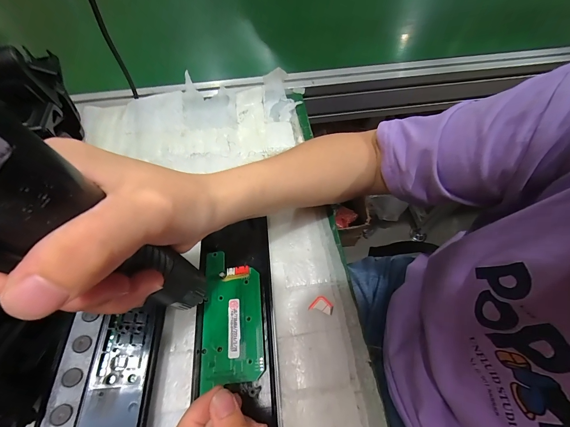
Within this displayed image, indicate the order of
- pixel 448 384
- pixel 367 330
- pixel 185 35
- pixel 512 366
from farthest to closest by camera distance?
pixel 185 35
pixel 367 330
pixel 448 384
pixel 512 366

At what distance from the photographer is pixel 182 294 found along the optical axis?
0.191 meters

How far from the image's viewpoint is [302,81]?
43.8 cm

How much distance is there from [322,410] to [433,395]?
0.160 m

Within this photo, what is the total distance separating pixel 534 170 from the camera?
0.192m

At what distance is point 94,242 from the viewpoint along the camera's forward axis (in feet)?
0.289

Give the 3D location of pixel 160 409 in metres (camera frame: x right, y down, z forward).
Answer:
(-0.103, 0.162, 0.219)

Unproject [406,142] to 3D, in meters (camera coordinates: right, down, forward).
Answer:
(0.117, -0.068, 0.255)

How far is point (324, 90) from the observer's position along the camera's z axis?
1.468 feet

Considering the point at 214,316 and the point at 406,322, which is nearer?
the point at 214,316

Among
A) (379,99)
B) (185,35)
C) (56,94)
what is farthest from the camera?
(185,35)

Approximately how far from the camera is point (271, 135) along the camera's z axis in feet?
1.200

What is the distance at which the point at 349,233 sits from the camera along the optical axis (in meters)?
1.020

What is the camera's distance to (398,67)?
459 millimetres

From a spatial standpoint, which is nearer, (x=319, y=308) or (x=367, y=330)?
(x=319, y=308)

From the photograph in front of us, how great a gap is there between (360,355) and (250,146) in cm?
27.6

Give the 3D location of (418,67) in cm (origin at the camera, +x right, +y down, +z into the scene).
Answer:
(22.7, -24.9, 45.1)

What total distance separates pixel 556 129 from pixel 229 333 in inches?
11.27

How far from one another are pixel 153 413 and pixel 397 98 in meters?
0.555

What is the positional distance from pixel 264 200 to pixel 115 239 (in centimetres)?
11.6

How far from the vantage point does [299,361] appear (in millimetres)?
232

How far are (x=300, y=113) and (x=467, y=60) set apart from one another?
12.20 inches
